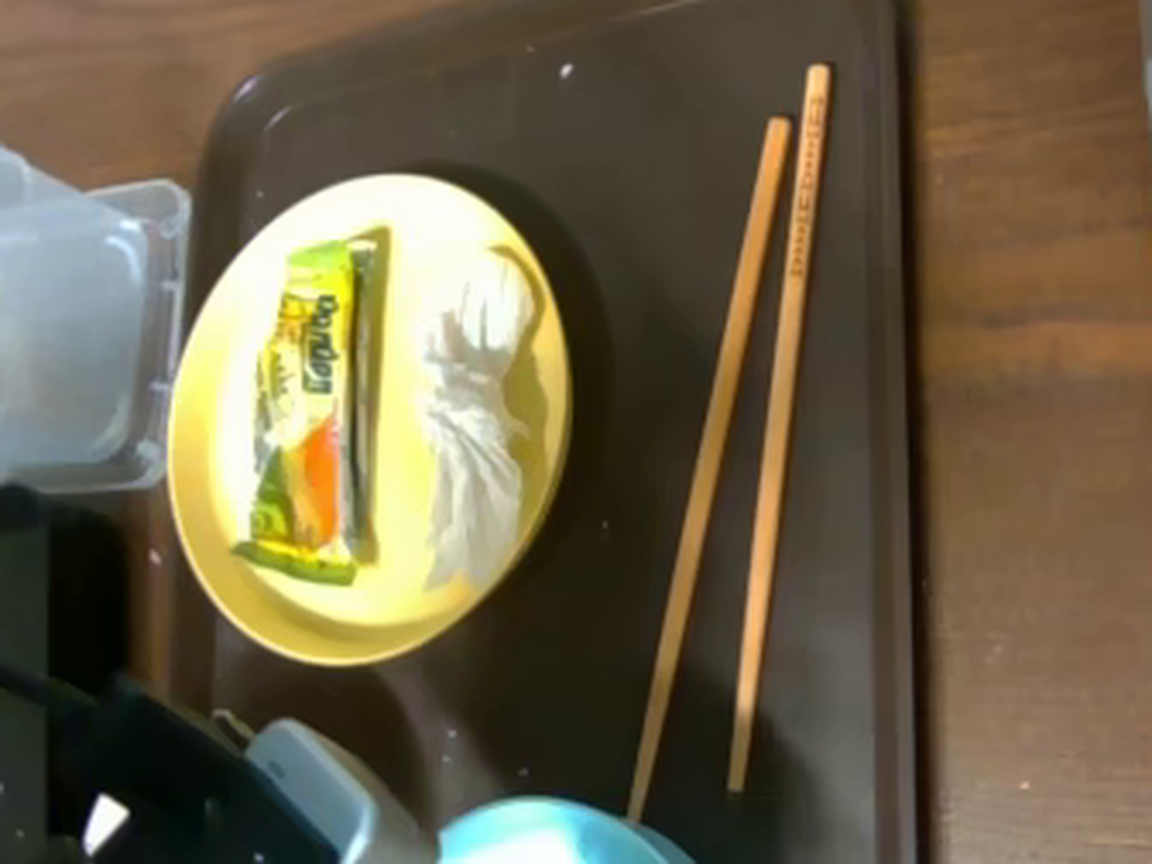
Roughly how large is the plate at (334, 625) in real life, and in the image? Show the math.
Physical size ≈ 18.2 cm
Edges: (368, 180), (368, 660)
Apparent size = 660 - 180 = 480 px
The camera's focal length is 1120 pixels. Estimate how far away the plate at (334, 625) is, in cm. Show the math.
Distance = focal length · physical size / apparent size = 1120 · 18.2 / 480 = 42.5 cm
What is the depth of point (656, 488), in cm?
37.7
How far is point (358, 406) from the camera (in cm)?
42.6
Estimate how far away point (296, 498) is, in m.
0.429
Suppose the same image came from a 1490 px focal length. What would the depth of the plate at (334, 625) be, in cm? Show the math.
Distance = focal length · physical size / apparent size = 1490 · 18.2 / 480 = 56.5 cm
